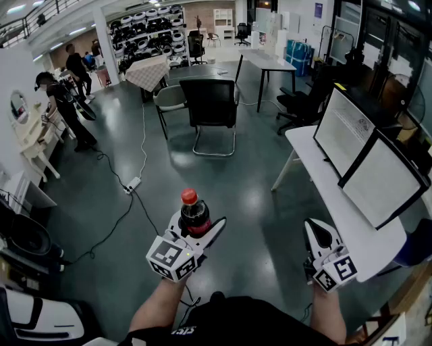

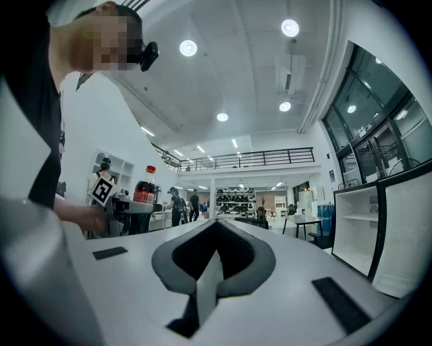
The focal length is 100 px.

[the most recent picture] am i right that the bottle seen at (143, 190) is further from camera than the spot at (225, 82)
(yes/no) no
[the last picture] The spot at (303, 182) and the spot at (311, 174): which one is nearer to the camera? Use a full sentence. From the camera's viewpoint, the closer of the spot at (303, 182) and the spot at (311, 174) is the spot at (311, 174).
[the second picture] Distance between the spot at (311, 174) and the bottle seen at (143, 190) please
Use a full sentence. Between the spot at (311, 174) and the bottle seen at (143, 190), the distance is 20.1 ft.
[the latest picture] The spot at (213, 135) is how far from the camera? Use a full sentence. The camera is separated from the spot at (213, 135) by 19.9 ft.
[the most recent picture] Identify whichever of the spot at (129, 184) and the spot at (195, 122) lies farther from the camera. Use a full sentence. Of the pair the spot at (129, 184) and the spot at (195, 122), the one farther out is the spot at (195, 122).
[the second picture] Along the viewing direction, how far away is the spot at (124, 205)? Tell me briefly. The spot at (124, 205) is at a depth of 0.6 ft.
